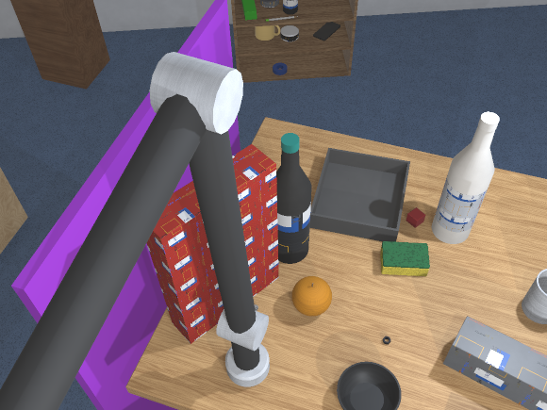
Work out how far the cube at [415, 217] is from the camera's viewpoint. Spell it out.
one thousand two hundred nine millimetres

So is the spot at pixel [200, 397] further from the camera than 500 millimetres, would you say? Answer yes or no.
yes

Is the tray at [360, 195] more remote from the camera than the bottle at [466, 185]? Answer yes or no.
yes

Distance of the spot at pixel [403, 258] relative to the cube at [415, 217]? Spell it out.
one hundred fourteen millimetres

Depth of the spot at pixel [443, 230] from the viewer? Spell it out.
one thousand one hundred seventy-seven millimetres

